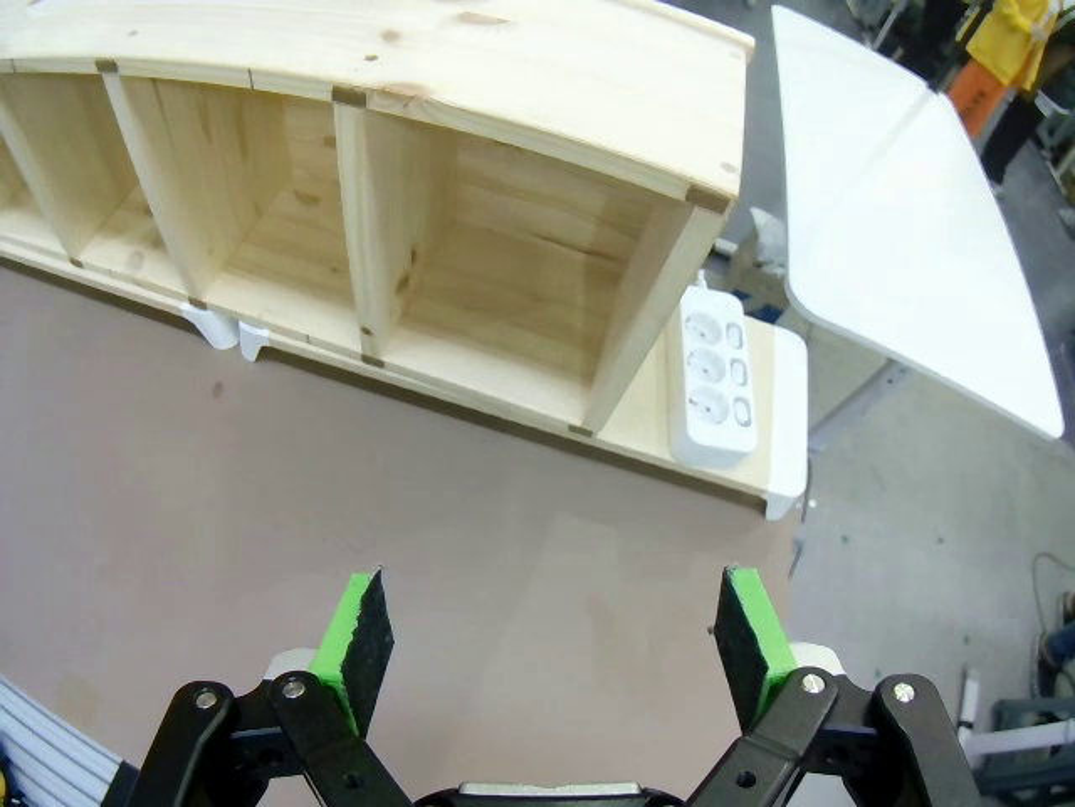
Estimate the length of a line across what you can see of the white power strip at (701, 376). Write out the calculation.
Real size: about 7.8 cm
Endpoints: (668, 378), (751, 374)
Apparent size = sqrt((751 - 668)^2 + (378 - 374)^2) = 83 px
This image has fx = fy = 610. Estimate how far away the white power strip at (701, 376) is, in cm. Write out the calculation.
Distance from the camera = focal length * real size / apparent size = 610 * 7.8 / 83 = 57.3 cm
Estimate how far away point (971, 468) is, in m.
1.816
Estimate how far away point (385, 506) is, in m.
0.518
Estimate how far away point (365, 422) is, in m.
0.548
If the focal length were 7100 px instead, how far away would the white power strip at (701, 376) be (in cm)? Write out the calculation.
Distance from the camera = focal length * real size / apparent size = 7100 * 7.8 / 83 = 667.2 cm
